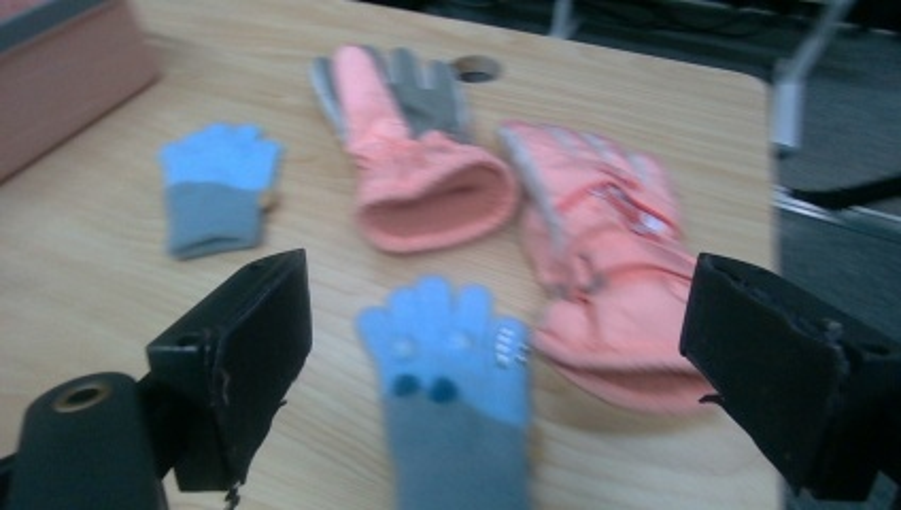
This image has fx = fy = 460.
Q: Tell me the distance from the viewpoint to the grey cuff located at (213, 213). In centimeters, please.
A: 29.2
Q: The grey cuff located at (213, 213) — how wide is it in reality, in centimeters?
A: 5.8
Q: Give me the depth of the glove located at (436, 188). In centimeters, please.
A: 26.0
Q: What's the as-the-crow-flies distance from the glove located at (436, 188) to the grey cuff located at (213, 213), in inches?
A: 5.8
